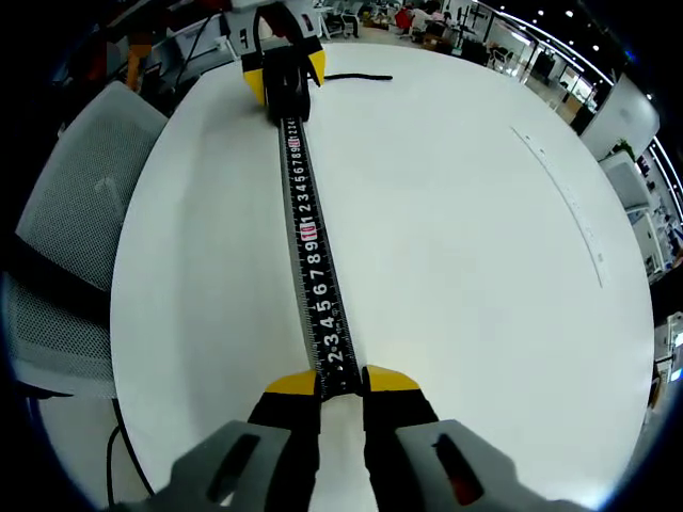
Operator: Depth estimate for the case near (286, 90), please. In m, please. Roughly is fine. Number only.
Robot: 0.17
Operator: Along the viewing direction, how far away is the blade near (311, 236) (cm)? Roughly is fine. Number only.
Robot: 15
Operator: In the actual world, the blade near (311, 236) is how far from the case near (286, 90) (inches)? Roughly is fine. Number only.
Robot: 6
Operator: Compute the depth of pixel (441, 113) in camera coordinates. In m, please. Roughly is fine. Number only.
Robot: 0.24
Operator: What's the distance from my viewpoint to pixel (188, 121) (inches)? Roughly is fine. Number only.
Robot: 9
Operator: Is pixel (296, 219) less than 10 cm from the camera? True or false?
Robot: false
